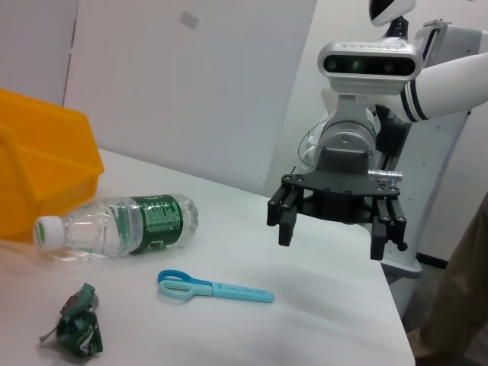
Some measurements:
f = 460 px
The length of the bottle at [120, 225] is what? No need to be exact.
Answer: Looks like 18cm.
Any idea how far the scissors at [178, 285] is from the bottle at [120, 225]? No need to be exact.
Answer: Just about 9cm.
Estimate the bottle at [120, 225]'s real width, not how big it looks in the image. No need to be exact.
Answer: That'd be about 6cm.
What is the distance between the camera and the bottle at [120, 225]? No need to be exact.
Answer: I'd estimate 48cm.
